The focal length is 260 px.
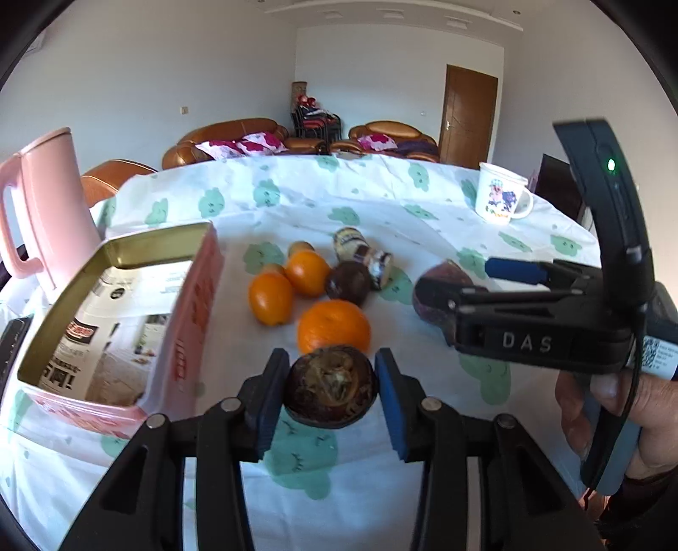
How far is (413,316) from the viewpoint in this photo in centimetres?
20.4

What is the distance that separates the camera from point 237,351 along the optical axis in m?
0.170

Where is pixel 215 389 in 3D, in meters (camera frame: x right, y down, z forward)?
(-0.075, 0.064, 0.145)

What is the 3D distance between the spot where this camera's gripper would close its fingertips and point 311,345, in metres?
0.021

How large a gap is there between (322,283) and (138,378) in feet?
0.533

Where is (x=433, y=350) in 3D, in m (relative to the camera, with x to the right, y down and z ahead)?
(0.075, 0.044, 0.177)

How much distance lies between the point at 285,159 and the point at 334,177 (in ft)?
0.304

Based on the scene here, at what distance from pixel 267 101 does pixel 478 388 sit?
168.77 inches

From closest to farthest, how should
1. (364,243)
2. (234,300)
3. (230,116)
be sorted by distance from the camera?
(234,300)
(364,243)
(230,116)

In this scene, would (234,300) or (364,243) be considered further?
(364,243)

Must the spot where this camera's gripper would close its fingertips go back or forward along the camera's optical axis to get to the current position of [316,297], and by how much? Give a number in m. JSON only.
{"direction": "forward", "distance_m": 0.085}

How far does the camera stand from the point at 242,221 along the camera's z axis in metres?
0.333

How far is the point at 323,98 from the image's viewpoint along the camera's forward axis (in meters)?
3.574

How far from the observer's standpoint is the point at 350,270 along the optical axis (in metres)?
0.201

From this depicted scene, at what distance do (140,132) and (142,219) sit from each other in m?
2.393

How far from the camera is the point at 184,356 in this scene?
136 millimetres

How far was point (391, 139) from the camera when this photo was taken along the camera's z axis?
3153 millimetres

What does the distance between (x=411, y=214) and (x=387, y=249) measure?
0.430ft

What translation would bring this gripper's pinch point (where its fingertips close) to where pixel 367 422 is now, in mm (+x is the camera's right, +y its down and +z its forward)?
(21, 41, 3)

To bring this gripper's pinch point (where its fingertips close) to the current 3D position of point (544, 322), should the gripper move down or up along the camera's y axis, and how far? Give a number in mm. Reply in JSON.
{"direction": "up", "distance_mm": 22}

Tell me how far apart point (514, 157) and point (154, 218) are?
415.9 centimetres

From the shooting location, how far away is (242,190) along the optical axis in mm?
382

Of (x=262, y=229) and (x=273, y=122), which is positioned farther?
(x=273, y=122)

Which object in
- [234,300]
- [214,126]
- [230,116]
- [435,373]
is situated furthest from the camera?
[230,116]

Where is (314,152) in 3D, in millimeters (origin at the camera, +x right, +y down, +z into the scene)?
(-234, -1824, 3092)

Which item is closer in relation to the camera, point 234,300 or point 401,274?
point 234,300

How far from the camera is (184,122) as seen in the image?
2026 millimetres
